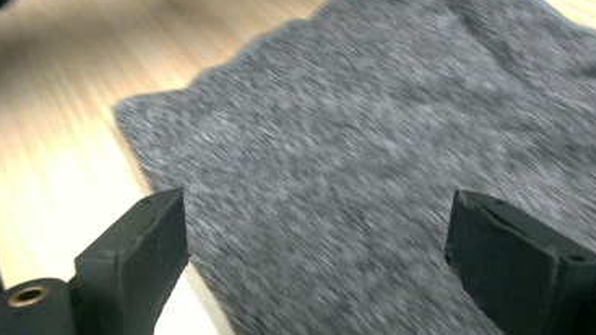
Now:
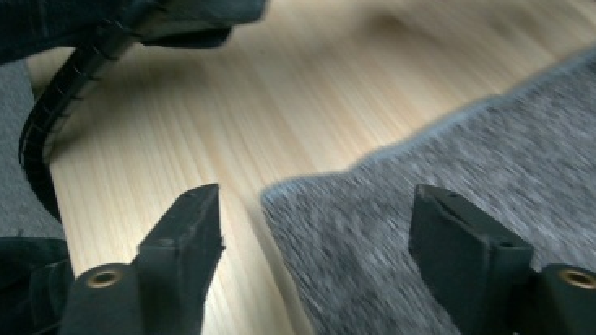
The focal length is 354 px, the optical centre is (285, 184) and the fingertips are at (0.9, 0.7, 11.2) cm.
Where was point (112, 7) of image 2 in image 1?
out of view
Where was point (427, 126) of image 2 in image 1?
[245, 45]
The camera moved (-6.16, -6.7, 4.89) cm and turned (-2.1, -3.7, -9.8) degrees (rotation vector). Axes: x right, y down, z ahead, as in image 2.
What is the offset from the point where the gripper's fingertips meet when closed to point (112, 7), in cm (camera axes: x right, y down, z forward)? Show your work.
Match in image 1: out of view, so can't triangulate
Depth by eye ~ 12.1 cm
Right of the camera = (x - centre x) * depth / focal length = (112 - 285) * 12.1 / 354 = -5.9 cm
Down from the camera = (y - centre y) * depth / focal length = (7 - 184) * 12.1 / 354 = -6.0 cm
Offset = (right, down, depth) - fingertips = (-5.9, -6.0, 12.1) - (0.9, 0.7, 11.2) = (-6.8, -6.7, 0.9) cm
Would closing now pinch that exact spot? no
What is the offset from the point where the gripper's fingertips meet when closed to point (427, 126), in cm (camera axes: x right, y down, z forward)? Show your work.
Match in image 1: (245, 45)
Lens distortion: small
Corrected for the turn = (245, 45) rotated by (2.1, 3.7, 9.8) degrees = (293, 27)
Shift in x = 293 - 427 = -134 px
Pixels from centre = 293 - 285 = 8 px
Depth = (focal length * move right - pixels from centre * move ahead) / shift = (354 * (-6.16) - 8 * 4.89) / (-134) = (-2180.64 - 39.12) / (-134) = -2219.76 / (-134) = 16.6 cm
Right of the camera = (x - centre x) * depth / focal length = (427 - 285) * 16.6 / 354 = 6.7 cm
Down from the camera = (y - centre y) * depth / focal length = (126 - 184) * 16.6 / 354 = -2.7 cm
Offset = (right, down, depth) - fingertips = (6.7, -2.7, 16.6) - (0.9, 0.7, 11.2) = (5.8, -3.4, 5.4) cm
Would closing now pinch that exact spot? no
